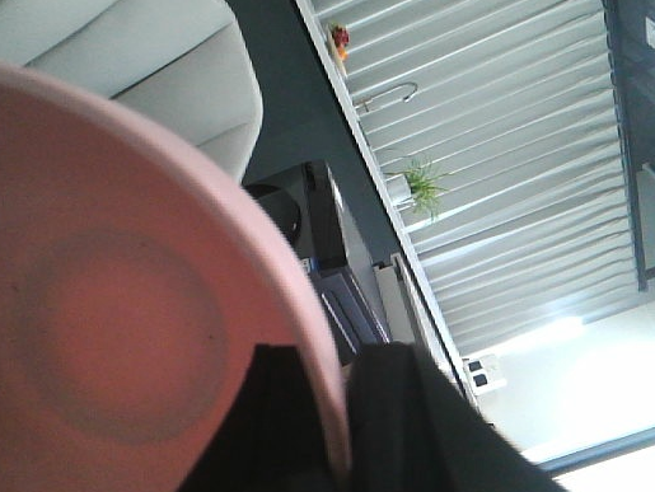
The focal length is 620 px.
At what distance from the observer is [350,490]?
89mm

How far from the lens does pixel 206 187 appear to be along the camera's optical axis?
0.10m

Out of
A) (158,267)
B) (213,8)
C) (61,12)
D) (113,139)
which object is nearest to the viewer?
(113,139)

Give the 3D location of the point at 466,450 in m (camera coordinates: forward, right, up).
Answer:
(0.083, 0.018, -0.026)

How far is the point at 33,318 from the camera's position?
0.16m

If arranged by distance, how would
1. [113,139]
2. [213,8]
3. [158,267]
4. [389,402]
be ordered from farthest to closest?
1. [213,8]
2. [158,267]
3. [113,139]
4. [389,402]

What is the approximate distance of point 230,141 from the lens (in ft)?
3.56

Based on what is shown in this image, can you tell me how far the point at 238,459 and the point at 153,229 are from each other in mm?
78

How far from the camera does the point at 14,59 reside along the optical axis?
88.7 cm

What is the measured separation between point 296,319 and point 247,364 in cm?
5.5

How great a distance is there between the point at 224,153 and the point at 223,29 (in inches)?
8.32

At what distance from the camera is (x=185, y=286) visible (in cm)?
15.6

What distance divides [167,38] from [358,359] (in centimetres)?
100.5

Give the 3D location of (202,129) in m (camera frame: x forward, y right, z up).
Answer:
(1.064, -0.213, 0.200)

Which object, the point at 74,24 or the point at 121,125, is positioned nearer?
the point at 121,125

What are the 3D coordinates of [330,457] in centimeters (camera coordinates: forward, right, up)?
(9.0, 0.0, -3.0)

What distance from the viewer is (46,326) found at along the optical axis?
0.17 metres

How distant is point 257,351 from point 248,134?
3.354 feet

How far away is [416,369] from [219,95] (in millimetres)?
1022

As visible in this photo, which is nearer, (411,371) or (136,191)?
(411,371)

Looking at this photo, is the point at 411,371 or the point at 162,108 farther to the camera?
the point at 162,108

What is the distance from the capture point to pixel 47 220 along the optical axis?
15.1 centimetres

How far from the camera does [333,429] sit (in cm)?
9.5
